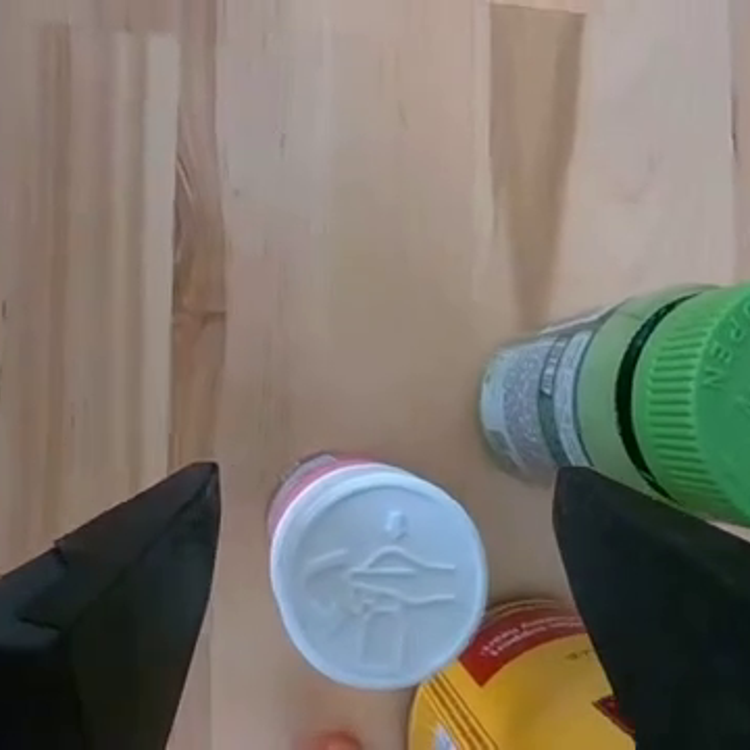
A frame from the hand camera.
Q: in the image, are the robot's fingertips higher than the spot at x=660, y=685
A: Yes.
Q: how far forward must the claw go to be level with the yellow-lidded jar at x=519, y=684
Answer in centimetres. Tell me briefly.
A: Still 3.1 centimetres.
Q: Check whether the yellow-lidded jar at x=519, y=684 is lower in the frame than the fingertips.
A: Yes.
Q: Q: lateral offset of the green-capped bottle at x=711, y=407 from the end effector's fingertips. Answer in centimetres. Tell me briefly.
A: 5.0 centimetres right, roughly.
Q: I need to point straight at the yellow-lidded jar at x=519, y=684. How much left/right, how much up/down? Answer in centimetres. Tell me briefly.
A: Move 3.3 centimetres right and 6.9 centimetres down.
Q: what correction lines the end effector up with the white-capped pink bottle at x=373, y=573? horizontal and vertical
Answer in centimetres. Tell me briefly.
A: I'd say 0.4 centimetres left and 1.9 centimetres down.
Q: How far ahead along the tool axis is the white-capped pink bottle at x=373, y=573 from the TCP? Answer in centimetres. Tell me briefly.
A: 0.6 centimetres forward.
